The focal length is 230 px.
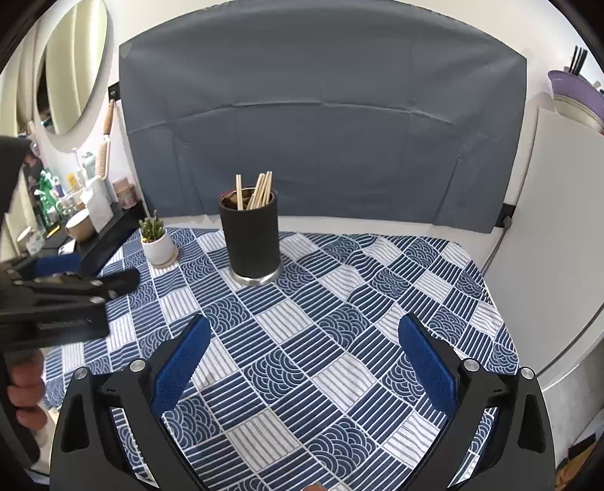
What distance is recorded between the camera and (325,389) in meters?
0.286

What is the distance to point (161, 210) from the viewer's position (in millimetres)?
669

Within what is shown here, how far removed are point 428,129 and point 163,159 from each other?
28.08 inches

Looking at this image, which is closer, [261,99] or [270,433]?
[270,433]

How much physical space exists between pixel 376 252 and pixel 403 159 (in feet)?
0.796

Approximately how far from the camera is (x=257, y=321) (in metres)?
0.383

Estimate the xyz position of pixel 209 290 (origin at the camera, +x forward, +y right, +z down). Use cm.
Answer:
(43.7, -18.5, 9.0)

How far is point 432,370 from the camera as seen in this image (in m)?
0.070

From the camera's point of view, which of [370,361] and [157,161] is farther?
[157,161]

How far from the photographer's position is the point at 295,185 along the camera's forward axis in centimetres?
58.9

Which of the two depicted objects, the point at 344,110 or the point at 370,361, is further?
the point at 344,110

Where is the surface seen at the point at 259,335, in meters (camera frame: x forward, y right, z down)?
(0.361, -0.070, 0.148)

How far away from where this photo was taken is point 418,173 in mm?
532

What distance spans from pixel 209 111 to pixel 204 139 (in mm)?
76

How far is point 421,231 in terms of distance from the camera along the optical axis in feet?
2.077

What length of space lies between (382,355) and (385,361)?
0.035ft

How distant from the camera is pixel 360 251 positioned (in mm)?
535

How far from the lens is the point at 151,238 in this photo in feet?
1.504

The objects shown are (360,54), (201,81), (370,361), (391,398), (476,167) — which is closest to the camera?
(391,398)

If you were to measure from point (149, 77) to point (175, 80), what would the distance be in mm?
96

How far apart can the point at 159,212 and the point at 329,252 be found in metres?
0.573

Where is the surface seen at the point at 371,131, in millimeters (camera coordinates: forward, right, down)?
(484, 162, -266)

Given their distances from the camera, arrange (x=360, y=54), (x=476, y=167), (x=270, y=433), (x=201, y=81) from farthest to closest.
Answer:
(x=476, y=167) > (x=201, y=81) > (x=360, y=54) > (x=270, y=433)
